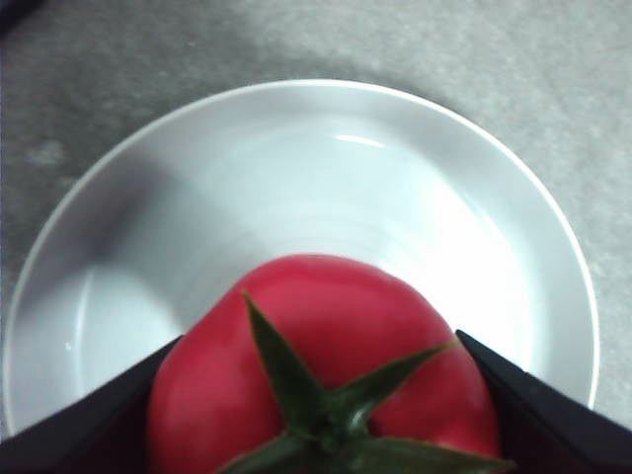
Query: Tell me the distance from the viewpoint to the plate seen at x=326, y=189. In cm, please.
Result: roughly 14.8 cm
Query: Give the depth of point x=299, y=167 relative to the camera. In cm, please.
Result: roughly 14.5 cm
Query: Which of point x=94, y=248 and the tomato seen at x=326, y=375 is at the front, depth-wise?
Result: the tomato seen at x=326, y=375
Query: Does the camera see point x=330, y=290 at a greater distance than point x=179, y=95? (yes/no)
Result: no
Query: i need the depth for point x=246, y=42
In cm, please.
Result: roughly 14.3 cm
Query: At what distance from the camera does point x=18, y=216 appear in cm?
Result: roughly 14.6 cm
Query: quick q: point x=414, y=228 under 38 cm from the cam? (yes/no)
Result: yes
